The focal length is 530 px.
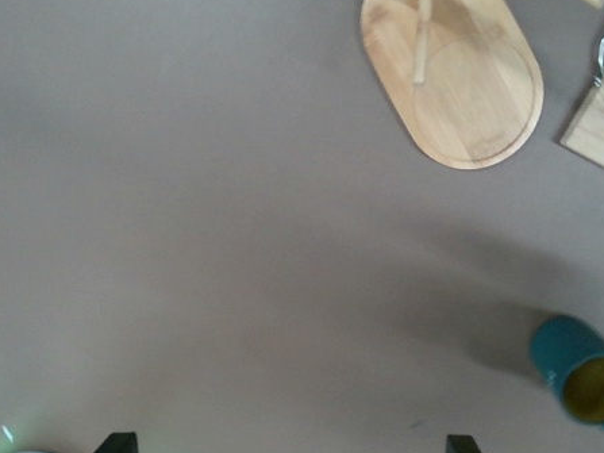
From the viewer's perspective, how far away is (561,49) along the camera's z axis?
51.5 centimetres

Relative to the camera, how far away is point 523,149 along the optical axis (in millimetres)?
539

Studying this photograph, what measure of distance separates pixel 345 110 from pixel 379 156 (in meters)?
0.058

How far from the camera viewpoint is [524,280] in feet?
1.869

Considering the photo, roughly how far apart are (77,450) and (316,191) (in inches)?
18.02

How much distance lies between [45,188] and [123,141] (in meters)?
0.106

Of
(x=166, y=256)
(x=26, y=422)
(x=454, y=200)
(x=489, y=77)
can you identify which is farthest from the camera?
(x=26, y=422)

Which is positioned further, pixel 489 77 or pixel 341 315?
pixel 341 315

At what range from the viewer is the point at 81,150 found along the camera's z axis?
573mm

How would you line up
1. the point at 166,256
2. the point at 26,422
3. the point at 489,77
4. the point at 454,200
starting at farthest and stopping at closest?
1. the point at 26,422
2. the point at 166,256
3. the point at 454,200
4. the point at 489,77

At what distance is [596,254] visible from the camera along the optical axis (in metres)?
0.557

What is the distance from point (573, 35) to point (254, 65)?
314mm

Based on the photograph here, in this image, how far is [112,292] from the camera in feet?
1.996

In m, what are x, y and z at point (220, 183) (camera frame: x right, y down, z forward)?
(-0.086, -0.045, 0.570)

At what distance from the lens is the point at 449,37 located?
1.682 ft

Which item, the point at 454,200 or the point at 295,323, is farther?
the point at 295,323

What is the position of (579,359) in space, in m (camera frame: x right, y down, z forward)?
(0.269, 0.128, 0.486)

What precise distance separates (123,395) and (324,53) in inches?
18.23

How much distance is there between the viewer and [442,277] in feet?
1.891

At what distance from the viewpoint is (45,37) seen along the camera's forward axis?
0.549m

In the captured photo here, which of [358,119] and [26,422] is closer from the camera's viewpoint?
[358,119]

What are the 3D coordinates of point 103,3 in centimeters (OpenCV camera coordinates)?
(-19.4, -21.8, 53.8)

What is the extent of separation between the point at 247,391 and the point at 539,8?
51.8 cm
